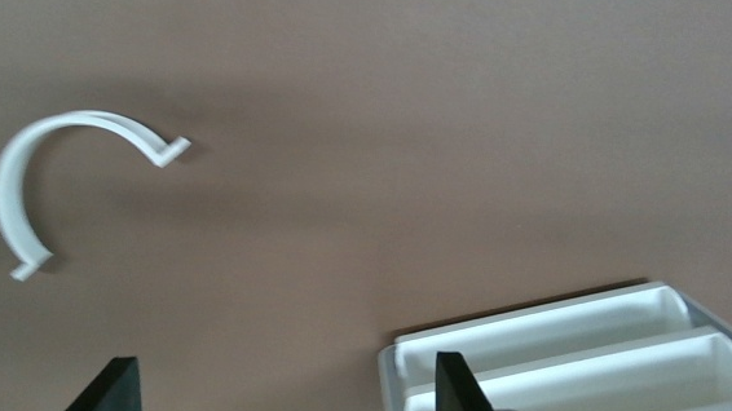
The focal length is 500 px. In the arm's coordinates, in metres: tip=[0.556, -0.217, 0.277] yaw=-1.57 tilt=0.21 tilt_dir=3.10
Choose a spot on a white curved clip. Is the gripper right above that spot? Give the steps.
White curved clip: at (9, 175)
Going straight down, the gripper lands at: (312, 151)
Error right in the picture ≈ -0.259 m
Error up in the picture ≈ -0.011 m
Picture right, in the arm's axes = (cos(yaw), sin(yaw)) = (cos(-1.57), sin(-1.57)) = (0.001, -1.000)
Picture up, in the arm's axes = (-sin(yaw), cos(yaw)) = (1.000, 0.001)
Move = error right × picture right + error up × picture up = -0.259 × (0.001, -1.000) + (-0.011) × (1.000, 0.001) = (-0.011, 0.259) m
Target = tip + move = (0.556, -0.217) + (-0.011, 0.259) = (0.545, 0.042) m
Distance to move = √((-0.011)² + 0.259²) = 0.259 m
Lined up (within 0.02 m)? 0.259 ≥ 0.02, so no
